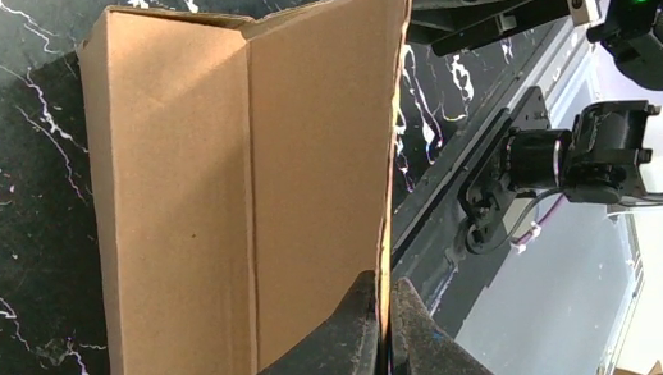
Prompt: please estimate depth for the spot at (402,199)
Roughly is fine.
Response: 456 mm.

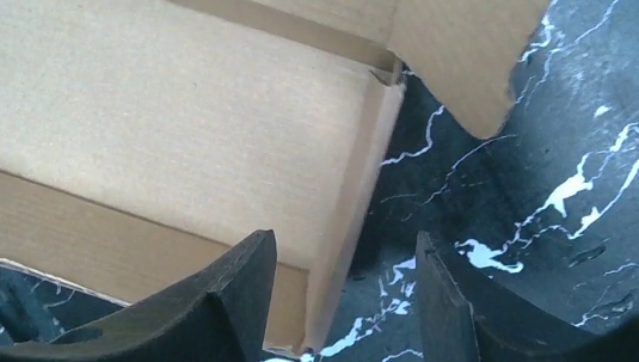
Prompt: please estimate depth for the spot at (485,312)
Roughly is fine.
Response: 82 mm.

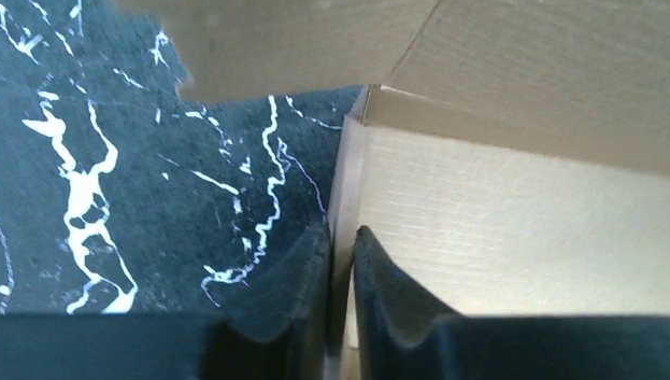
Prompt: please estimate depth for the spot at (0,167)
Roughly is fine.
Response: 168 mm.

